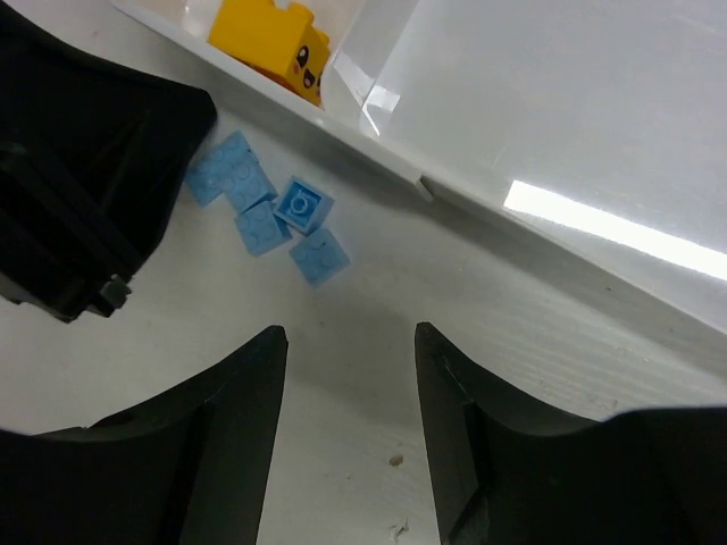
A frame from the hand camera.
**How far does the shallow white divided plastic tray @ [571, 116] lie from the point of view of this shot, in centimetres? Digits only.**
14.9

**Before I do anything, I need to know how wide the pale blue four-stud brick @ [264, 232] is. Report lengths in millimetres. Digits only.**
16

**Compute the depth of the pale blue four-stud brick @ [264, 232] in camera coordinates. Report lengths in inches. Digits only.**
6.7

